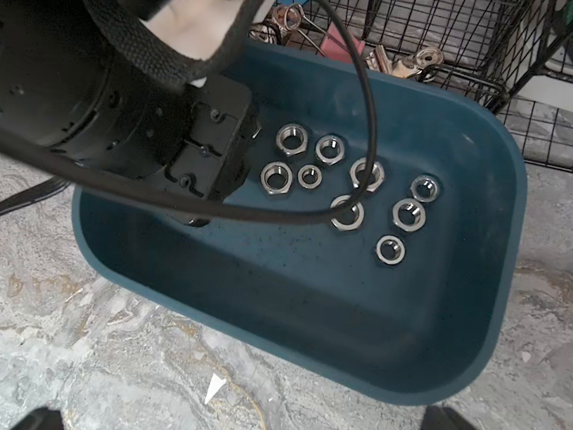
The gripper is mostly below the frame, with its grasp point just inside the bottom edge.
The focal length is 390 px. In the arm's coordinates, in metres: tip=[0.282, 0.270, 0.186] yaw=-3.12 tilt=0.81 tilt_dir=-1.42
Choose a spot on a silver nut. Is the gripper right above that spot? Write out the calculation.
Silver nut: at (277, 173)
Spot straight below the gripper: (285, 381)
Error right in the picture: about -0.002 m
Error up in the picture: about 0.136 m
Picture right, in the arm's axes = (cos(yaw), sin(yaw)) = (cos(-3.12), sin(-3.12)) = (-1.000, -0.022)
Picture up, in the arm's axes = (-sin(yaw), cos(yaw)) = (0.022, -1.000)
Move = error right * picture right + error up * picture up = -0.002 * (-1.000, -0.022) + 0.136 * (0.022, -1.000) = (0.005, -0.136) m
New position = tip + move = (0.282, 0.270) + (0.005, -0.136) = (0.287, 0.134) m
Length of the move = sqrt(0.005^2 + (-0.136)^2) = 0.136 m
Lined up (within 0.02 m)? 0.136 >= 0.02, so no
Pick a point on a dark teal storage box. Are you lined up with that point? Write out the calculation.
Dark teal storage box: at (394, 332)
Spot straight below the gripper: (285, 381)
Error right in the picture: about 0.073 m
Error up in the picture: about 0.028 m
Picture right, in the arm's axes = (cos(yaw), sin(yaw)) = (cos(-3.12), sin(-3.12)) = (-1.000, -0.022)
Picture up, in the arm's axes = (-sin(yaw), cos(yaw)) = (0.022, -1.000)
Move = error right * picture right + error up * picture up = 0.073 * (-1.000, -0.022) + 0.028 * (0.022, -1.000) = (-0.072, -0.030) m
New position = tip + move = (0.282, 0.270) + (-0.072, -0.030) = (0.210, 0.240) m
Length of the move = sqrt((-0.072)^2 + (-0.030)^2) = 0.078 m
Lined up (within 0.02 m)? 0.078 >= 0.02, so no
